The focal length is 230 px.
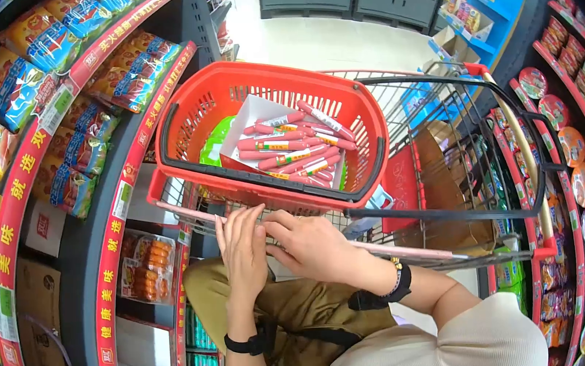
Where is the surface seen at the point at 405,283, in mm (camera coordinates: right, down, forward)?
(164, 143, 272)

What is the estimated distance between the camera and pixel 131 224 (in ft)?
2.61

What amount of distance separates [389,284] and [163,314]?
2.045 ft

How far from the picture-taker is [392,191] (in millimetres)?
582

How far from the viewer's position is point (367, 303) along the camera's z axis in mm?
299

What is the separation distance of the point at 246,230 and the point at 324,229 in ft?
0.38

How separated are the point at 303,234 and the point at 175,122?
37.0 cm

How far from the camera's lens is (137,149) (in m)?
0.42

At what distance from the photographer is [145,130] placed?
1.467 ft

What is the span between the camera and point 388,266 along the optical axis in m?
0.28

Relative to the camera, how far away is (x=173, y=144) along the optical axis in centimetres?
43.5

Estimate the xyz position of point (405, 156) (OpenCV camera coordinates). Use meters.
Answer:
(0.311, -0.075, 0.558)

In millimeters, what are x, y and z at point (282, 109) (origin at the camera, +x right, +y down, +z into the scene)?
(-26, -196, 575)

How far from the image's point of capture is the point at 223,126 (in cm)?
61.2

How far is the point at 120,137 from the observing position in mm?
427
